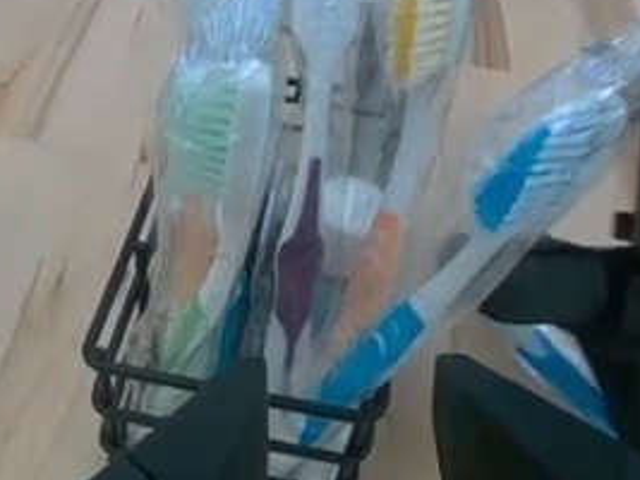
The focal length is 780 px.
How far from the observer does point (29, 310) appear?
310mm

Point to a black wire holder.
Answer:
(320, 454)

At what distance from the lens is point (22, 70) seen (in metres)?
0.408

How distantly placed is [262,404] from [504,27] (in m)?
0.438

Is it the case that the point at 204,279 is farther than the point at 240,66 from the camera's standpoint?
Yes

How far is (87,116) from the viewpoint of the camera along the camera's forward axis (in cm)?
38.9

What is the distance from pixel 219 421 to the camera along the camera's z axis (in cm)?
8.1

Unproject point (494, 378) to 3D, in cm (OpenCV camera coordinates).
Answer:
(2.2, 1.7, 9.7)

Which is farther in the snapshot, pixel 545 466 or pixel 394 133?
pixel 394 133

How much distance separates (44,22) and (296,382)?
0.332 metres

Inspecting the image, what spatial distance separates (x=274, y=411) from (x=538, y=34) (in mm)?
369

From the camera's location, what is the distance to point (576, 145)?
12.1 centimetres

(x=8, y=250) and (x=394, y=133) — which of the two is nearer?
(x=394, y=133)

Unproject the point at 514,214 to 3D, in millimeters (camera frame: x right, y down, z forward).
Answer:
(32, -4, 130)

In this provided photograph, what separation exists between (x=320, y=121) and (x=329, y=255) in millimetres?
33

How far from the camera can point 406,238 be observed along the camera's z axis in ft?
0.587

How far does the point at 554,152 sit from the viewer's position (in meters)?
0.122

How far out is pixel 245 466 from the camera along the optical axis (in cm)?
7.9
